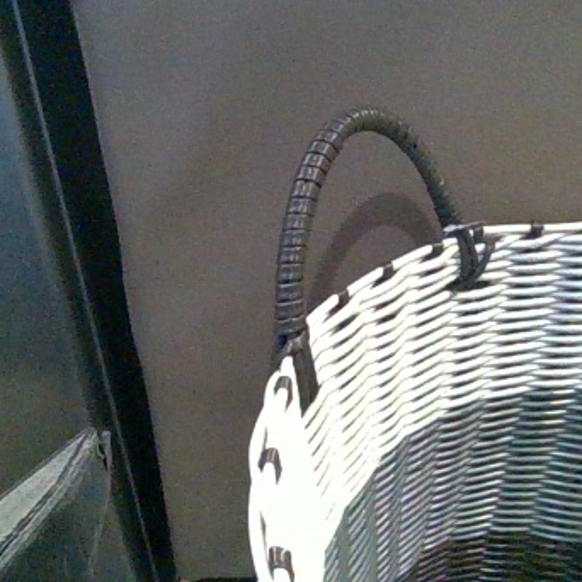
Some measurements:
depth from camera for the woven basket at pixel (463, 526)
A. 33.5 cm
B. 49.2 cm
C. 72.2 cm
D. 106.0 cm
B
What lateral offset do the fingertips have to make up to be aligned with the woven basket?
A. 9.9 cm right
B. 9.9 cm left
A
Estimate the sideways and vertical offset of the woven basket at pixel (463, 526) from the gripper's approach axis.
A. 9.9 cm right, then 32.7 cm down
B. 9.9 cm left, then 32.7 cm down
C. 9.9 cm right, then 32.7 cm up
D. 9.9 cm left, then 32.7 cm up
A
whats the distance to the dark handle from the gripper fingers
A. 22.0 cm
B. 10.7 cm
A
